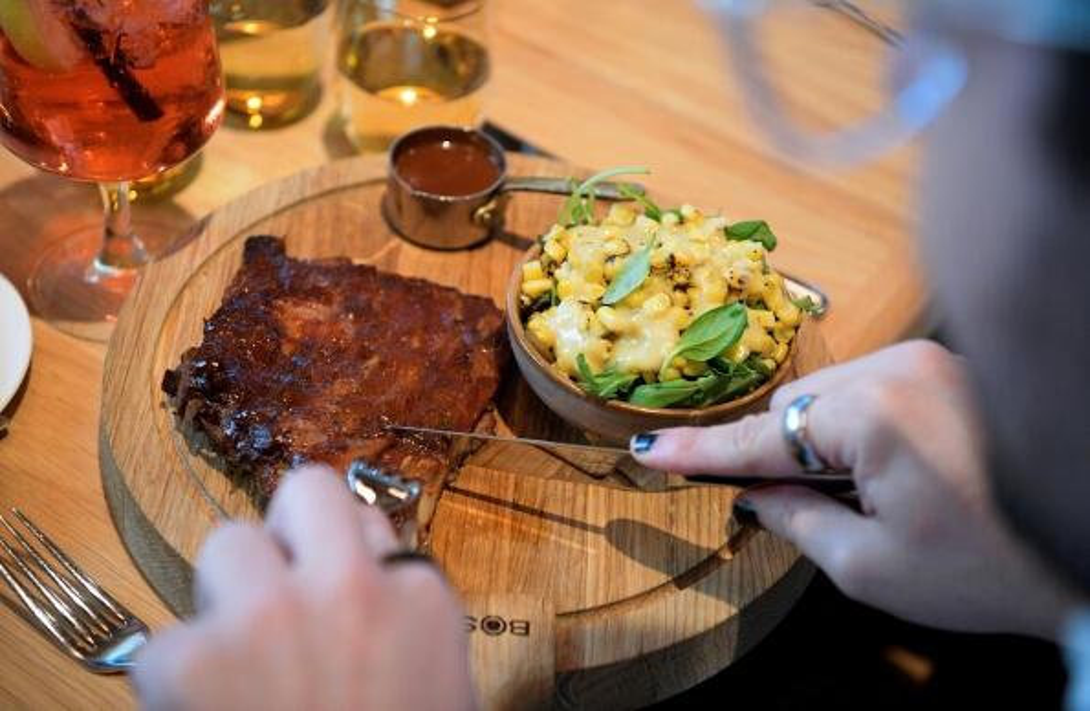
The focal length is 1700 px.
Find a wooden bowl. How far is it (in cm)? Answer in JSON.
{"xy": [620, 411], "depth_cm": 68.3}
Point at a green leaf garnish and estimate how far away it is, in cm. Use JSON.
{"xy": [711, 334], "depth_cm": 67.9}
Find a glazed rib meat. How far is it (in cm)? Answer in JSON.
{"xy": [336, 369], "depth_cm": 70.9}
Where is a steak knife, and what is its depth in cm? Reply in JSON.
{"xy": [808, 481], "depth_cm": 62.5}
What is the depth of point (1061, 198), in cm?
40.7
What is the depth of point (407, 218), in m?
0.81
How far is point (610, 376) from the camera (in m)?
0.68
